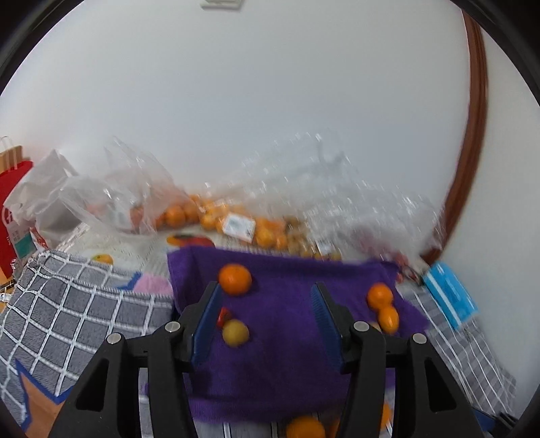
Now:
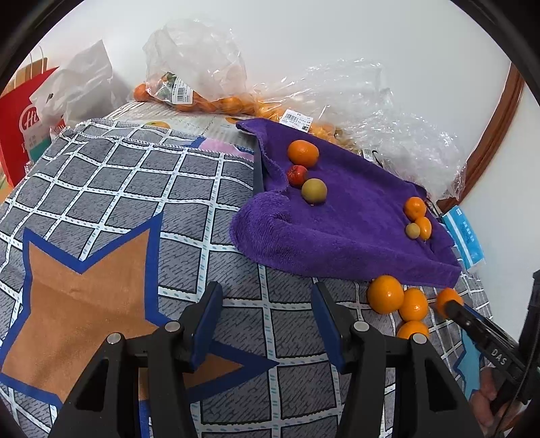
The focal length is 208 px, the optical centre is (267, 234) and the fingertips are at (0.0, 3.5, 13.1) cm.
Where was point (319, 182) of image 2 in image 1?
[238, 325]
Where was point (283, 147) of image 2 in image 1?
[213, 276]
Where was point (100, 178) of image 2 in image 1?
[59, 324]
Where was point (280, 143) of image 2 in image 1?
[211, 271]
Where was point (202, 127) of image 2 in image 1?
[142, 256]
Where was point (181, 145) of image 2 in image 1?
[118, 287]
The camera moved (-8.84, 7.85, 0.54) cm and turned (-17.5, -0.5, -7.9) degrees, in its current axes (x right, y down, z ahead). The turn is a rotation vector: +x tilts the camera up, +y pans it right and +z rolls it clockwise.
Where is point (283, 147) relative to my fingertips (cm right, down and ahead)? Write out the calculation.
Match in image 1: (213, 276)
Lens distortion: small
Corrected for the turn = (213, 276) rotated by (17.5, 0.5, 7.9) degrees = (215, 204)
Shift in x = 215 − 283 = -68 px
Pixels from centre = 215 − 267 = -52 px
Depth = (focal length × move right − pixels from centre × move ahead) ÷ shift = (208 × (-8.84) − (-52) × 0.54) ÷ (-68) = (-1838.72 − (-28.08)) ÷ (-68) = -1810.64 ÷ (-68) = 26.6 cm
Right of the camera ≈ 2.3 cm
Down from the camera ≈ -11.9 cm
Offset = (right, down, depth) − fingertips = (2.3, -11.9, 26.6) − (0.0, 3.5, 13.1) = (2.3, -15.4, 13.5) cm
Would the fingertips close on that exact spot? no
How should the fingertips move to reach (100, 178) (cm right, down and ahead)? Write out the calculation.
Match in image 1: (59, 324)
Lens distortion: too large to triangulate
Depth by eye ≈ 14.1 cm
Right of the camera ≈ -15.4 cm
Down from the camera ≈ -5.2 cm
Offset = (right, down, depth) − fingertips = (-15.4, -5.2, 14.1) − (0.0, 3.5, 13.1) = (-15.4, -8.7, 1.0) cm
Would the fingertips close on that exact spot? no
